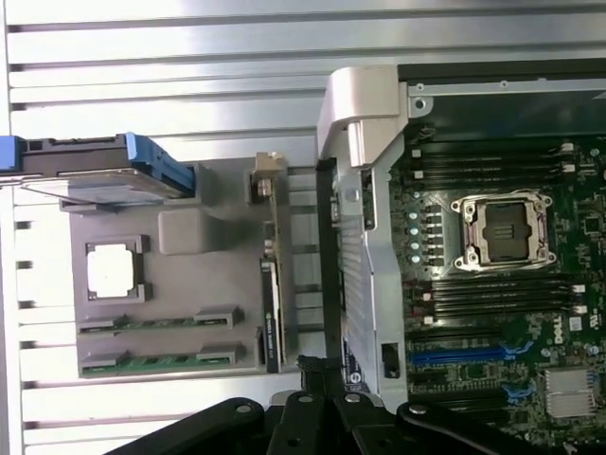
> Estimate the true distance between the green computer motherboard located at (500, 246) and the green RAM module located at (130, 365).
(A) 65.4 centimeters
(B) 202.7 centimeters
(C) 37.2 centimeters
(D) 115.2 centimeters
C
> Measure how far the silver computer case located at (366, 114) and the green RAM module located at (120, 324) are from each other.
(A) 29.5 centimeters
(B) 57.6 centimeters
A
